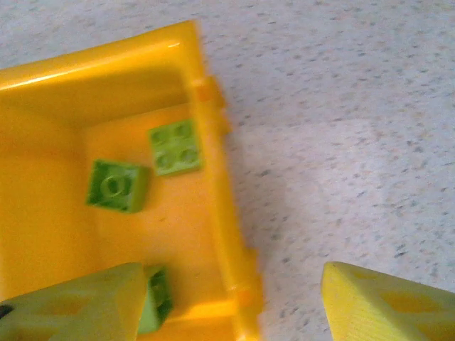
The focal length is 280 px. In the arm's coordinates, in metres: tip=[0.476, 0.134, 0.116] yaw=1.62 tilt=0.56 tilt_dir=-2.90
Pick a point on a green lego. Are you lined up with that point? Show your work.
Green lego: pixel (119, 184)
Where the gripper would land: (239, 260)
Gap right in the picture ≈ -0.084 m
Gap up in the picture ≈ 0.036 m
Picture right, in the arm's axes = (cos(yaw), sin(yaw)) = (cos(1.62), sin(1.62)) = (-0.049, 0.999)
Picture up, in the arm's axes = (-sin(yaw), cos(yaw)) = (-0.999, -0.049)
Move = gap right * picture right + gap up * picture up = -0.084 * (-0.049, 0.999) + 0.036 * (-0.999, -0.049) = (-0.032, -0.086) m
Goal = tip + move = (0.476, 0.134) + (-0.032, -0.086) = (0.444, 0.048) m
Distance to move = sqrt((-0.032)^2 + (-0.086)^2) = 0.092 m
Lined up (within 0.02 m)? 0.092 >= 0.02, so no
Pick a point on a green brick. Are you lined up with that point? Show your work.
Green brick: pixel (158, 305)
Where the gripper would land: (239, 260)
Gap right in the picture ≈ -0.055 m
Gap up in the picture ≈ -0.039 m
Picture right, in the arm's axes = (cos(yaw), sin(yaw)) = (cos(1.62), sin(1.62)) = (-0.049, 0.999)
Picture up, in the arm's axes = (-sin(yaw), cos(yaw)) = (-0.999, -0.049)
Move = gap right * picture right + gap up * picture up = -0.055 * (-0.049, 0.999) + (-0.039) * (-0.999, -0.049) = (0.042, -0.053) m
Goal = tip + move = (0.476, 0.134) + (0.042, -0.053) = (0.518, 0.081) m
Distance to move = sqrt(0.042^2 + (-0.053)^2) = 0.068 m
Lined up (within 0.02 m)? 0.068 >= 0.02, so no
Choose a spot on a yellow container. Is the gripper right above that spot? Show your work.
Yellow container: pixel (75, 109)
Where the gripper would land: (239, 260)
Gap right in the picture ≈ -0.104 m
Gap up in the picture ≈ 0.081 m
Picture right, in the arm's axes = (cos(yaw), sin(yaw)) = (cos(1.62), sin(1.62)) = (-0.049, 0.999)
Picture up, in the arm's axes = (-sin(yaw), cos(yaw)) = (-0.999, -0.049)
Move = gap right * picture right + gap up * picture up = -0.104 * (-0.049, 0.999) + 0.081 * (-0.999, -0.049) = (-0.076, -0.108) m
Goal = tip + move = (0.476, 0.134) + (-0.076, -0.108) = (0.400, 0.026) m
Distance to move = sqrt((-0.076)^2 + (-0.108)^2) = 0.132 m
Lined up (within 0.02 m)? 0.132 >= 0.02, so no
